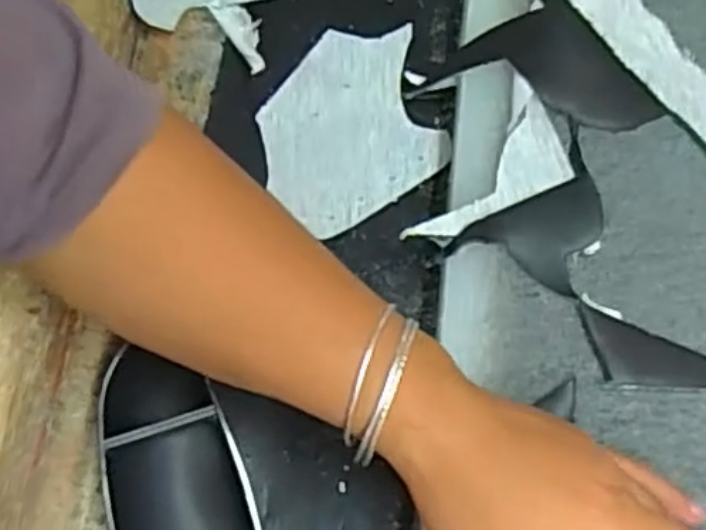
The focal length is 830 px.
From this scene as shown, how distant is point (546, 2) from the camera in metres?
0.469

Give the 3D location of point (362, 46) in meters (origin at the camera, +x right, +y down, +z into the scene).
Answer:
(0.006, -0.134, 0.508)

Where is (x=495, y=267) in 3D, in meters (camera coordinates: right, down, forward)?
(0.072, 0.001, 0.422)

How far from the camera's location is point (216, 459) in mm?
399

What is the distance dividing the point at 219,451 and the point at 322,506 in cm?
6.1

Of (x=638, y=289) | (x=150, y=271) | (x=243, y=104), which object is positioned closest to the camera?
(x=150, y=271)

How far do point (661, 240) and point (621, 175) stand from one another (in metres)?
0.041

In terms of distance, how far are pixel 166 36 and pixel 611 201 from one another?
27.0 centimetres

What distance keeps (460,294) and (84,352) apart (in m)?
0.193

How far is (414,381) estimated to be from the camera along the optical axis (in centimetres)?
34.5

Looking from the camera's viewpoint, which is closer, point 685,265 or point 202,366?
point 202,366

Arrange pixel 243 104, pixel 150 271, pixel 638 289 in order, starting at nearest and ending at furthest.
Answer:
pixel 150 271 → pixel 638 289 → pixel 243 104

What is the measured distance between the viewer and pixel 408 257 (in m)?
0.463

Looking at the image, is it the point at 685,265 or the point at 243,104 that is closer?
the point at 685,265

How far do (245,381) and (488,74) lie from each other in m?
0.222

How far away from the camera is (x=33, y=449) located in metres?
0.402

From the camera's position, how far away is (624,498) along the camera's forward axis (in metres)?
0.326

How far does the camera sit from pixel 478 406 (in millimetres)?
343

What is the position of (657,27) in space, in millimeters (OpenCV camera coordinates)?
(173, -135, 474)

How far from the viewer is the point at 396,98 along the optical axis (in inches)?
19.69

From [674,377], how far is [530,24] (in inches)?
8.10

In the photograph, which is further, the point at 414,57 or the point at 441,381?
the point at 414,57

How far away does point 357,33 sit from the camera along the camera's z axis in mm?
508
